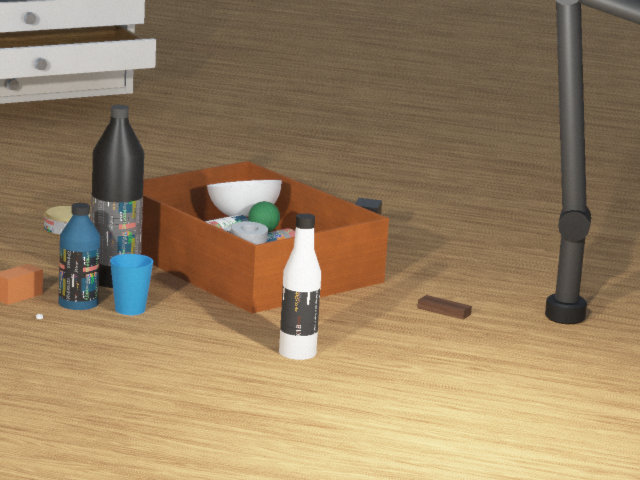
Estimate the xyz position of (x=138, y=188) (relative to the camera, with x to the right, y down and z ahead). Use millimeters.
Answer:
(-310, -88, 3540)

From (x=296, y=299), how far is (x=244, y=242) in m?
0.236

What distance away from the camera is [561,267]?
11.562ft

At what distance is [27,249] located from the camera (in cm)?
374.0

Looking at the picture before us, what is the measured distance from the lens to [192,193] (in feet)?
12.652

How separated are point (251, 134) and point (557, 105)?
825 millimetres

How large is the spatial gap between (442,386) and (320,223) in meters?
0.632

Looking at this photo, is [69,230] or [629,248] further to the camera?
[629,248]

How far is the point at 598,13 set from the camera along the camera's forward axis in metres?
5.980

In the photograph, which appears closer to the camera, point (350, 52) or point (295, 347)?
point (295, 347)

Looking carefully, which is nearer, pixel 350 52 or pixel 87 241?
pixel 87 241

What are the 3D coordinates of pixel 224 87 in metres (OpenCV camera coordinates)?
(-0.227, -0.362, 4.924)

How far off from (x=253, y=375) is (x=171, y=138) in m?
1.334

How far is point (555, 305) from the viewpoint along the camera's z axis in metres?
3.530

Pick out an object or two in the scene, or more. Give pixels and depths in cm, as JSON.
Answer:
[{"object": "bottle", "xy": [79, 261], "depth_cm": 343.7}, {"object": "bowl", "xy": [243, 195], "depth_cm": 373.1}]

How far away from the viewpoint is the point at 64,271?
3451mm

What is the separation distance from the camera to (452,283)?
370.0cm

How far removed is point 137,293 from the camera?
344.2cm
